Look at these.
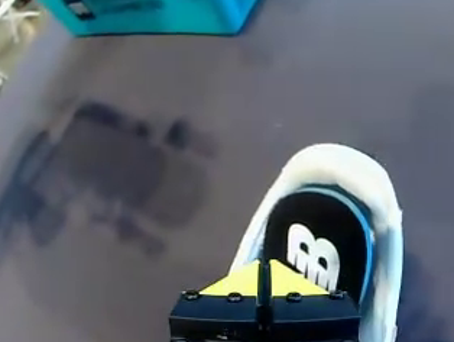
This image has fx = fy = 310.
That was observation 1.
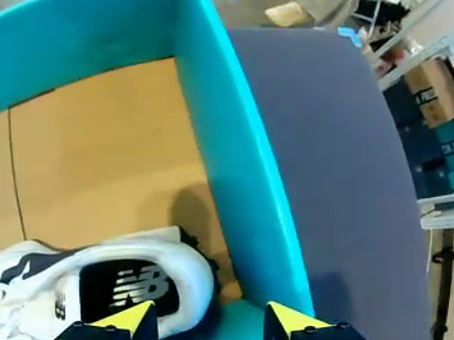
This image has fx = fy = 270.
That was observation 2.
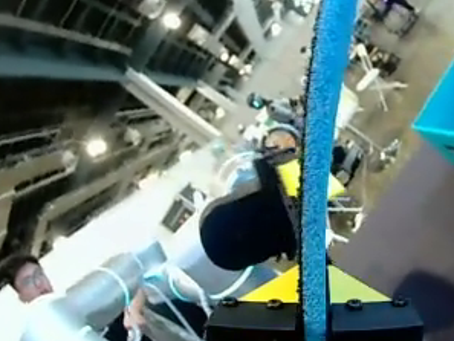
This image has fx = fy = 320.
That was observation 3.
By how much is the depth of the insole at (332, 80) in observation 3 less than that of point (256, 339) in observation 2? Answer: 10.2 cm
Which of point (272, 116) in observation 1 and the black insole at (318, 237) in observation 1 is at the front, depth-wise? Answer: The black insole at (318, 237) in observation 1
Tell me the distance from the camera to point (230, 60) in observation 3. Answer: About 725.0 cm
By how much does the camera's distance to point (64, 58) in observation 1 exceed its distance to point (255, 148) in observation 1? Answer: About 19.9 cm
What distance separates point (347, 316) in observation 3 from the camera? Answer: About 7.6 cm
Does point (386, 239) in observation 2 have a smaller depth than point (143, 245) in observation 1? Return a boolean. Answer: False
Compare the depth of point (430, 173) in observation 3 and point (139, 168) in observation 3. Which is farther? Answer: Point (139, 168) in observation 3
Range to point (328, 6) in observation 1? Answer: About 29.5 cm
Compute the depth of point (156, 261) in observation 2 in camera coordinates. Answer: About 15.8 cm
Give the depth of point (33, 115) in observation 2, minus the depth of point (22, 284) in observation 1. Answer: -8.7 cm
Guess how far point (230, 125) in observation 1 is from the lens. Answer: About 28.8 cm
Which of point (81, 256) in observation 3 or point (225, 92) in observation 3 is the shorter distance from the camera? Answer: Point (81, 256) in observation 3
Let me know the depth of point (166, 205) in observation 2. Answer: About 26.2 cm
